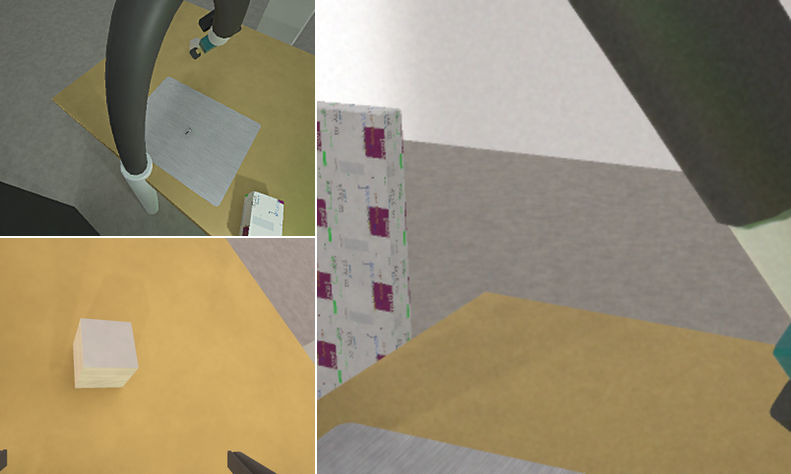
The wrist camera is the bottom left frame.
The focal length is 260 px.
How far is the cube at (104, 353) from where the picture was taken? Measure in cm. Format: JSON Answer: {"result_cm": 17.1}
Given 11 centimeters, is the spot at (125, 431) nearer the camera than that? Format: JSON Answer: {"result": false}
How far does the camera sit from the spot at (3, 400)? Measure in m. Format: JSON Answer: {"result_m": 0.166}
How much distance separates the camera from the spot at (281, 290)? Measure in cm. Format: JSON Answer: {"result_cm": 219.4}
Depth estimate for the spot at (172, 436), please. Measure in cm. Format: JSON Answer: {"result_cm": 20.4}
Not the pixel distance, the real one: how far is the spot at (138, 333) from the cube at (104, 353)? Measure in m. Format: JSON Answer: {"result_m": 0.072}
